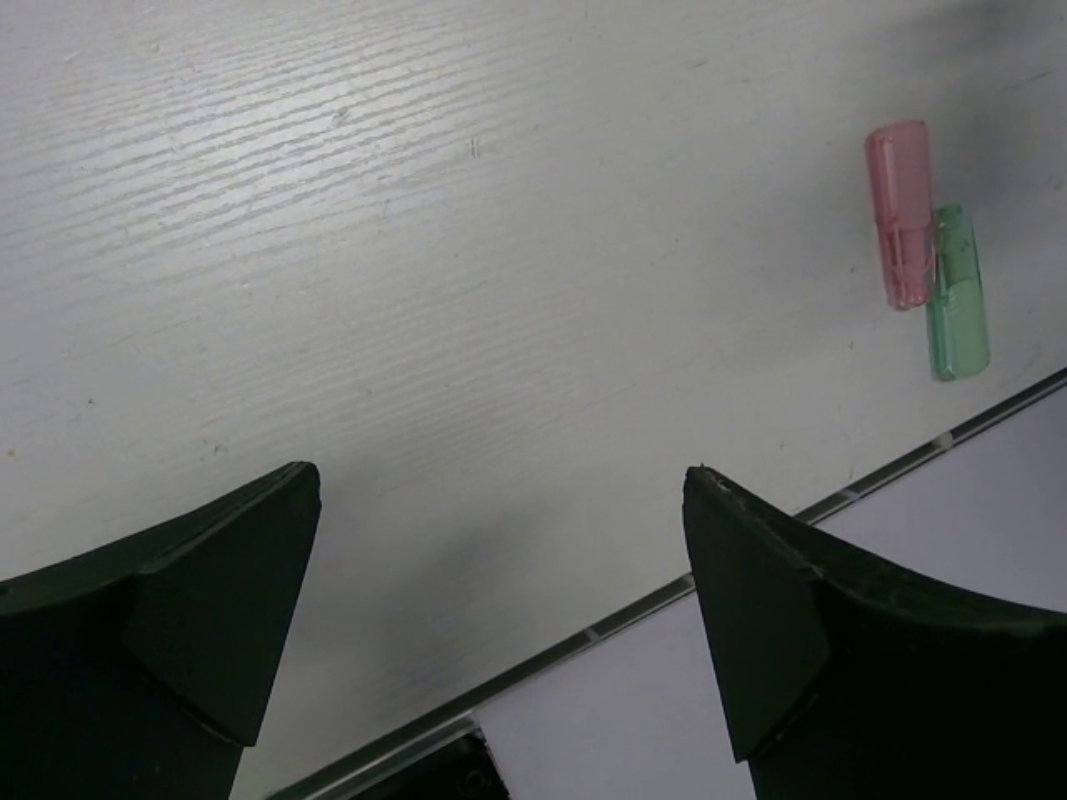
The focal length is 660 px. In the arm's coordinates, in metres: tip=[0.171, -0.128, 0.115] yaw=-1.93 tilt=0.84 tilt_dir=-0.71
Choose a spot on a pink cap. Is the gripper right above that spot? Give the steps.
Pink cap: pixel (897, 149)
Going straight down, the gripper lands at: (410, 421)
Gap right in the image ≈ 0.221 m
Gap up in the image ≈ 0.116 m
Image right, in the arm's axes = (cos(yaw), sin(yaw)) = (cos(-1.93), sin(-1.93)) = (-0.352, -0.936)
Image up, in the arm's axes = (-sin(yaw), cos(yaw)) = (0.936, -0.352)
Move = gap right × image right + gap up × image up = 0.221 × (-0.352, -0.936) + 0.116 × (0.936, -0.352) = (0.031, -0.248) m
Target = tip + move = (0.171, -0.128) + (0.031, -0.248) = (0.202, -0.376) m
Length of the move = √(0.031² + (-0.248)²) = 0.250 m
Lined up (within 0.02 m)? 0.250 ≥ 0.02, so no
